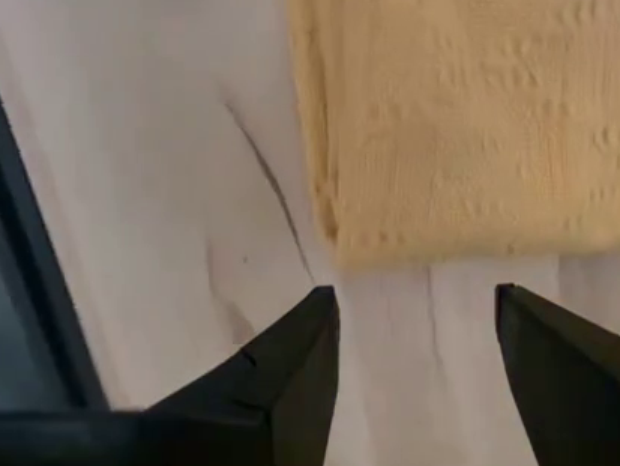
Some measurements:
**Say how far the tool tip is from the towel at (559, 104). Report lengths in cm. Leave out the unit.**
9.5

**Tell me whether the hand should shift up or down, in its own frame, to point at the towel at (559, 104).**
up

